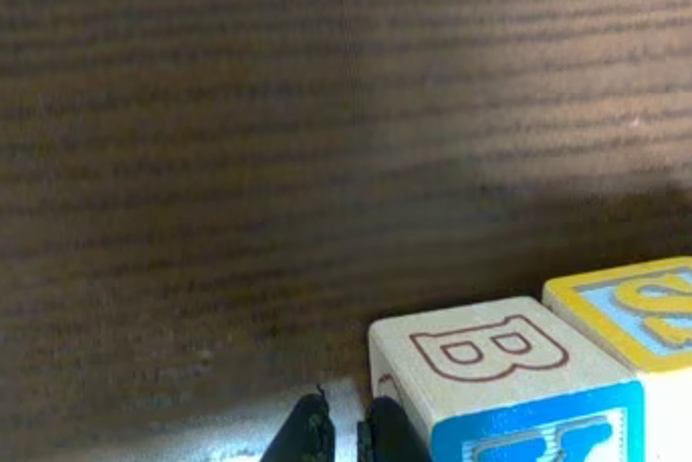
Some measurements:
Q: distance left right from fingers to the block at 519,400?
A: 0.023 meters right
